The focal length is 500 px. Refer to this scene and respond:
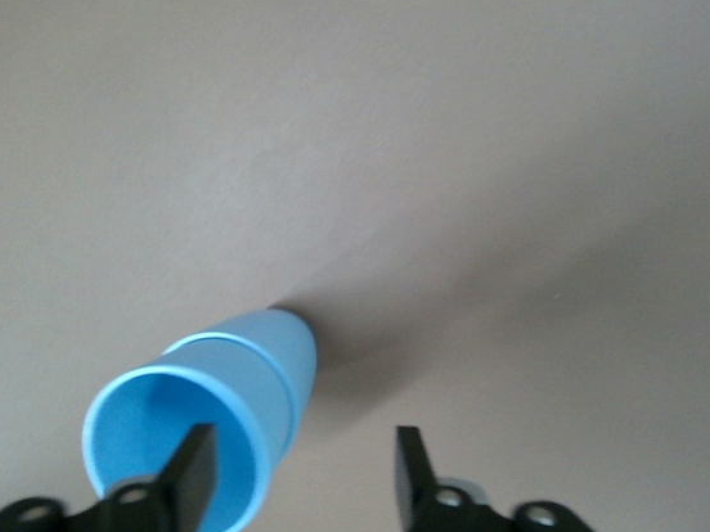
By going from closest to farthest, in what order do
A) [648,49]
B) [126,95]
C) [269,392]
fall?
1. [269,392]
2. [648,49]
3. [126,95]

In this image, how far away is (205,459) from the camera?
0.146 m

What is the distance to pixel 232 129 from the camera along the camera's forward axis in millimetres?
333

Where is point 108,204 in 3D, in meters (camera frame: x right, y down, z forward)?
(-0.175, -0.043, 0.347)

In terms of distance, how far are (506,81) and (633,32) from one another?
7.9cm

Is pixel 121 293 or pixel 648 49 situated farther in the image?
pixel 121 293

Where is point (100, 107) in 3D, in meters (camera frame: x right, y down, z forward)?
(-0.176, -0.110, 0.339)

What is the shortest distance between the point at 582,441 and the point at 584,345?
0.221 ft

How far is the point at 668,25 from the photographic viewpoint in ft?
0.996

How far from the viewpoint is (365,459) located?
0.353m

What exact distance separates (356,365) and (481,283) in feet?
0.333

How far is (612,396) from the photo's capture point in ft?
1.092

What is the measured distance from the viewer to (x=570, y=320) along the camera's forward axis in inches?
12.97

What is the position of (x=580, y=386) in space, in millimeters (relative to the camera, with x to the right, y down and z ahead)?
(150, 80, 334)

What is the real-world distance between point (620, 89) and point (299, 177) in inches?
8.22

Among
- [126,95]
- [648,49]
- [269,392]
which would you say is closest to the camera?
[269,392]

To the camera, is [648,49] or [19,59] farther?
[19,59]

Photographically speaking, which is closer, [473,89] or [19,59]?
[473,89]

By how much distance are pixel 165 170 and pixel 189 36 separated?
0.090m

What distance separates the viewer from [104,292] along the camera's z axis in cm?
35.5

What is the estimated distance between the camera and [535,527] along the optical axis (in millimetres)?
102

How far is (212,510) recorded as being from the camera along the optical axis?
18.6 cm

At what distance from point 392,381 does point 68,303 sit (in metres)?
0.243
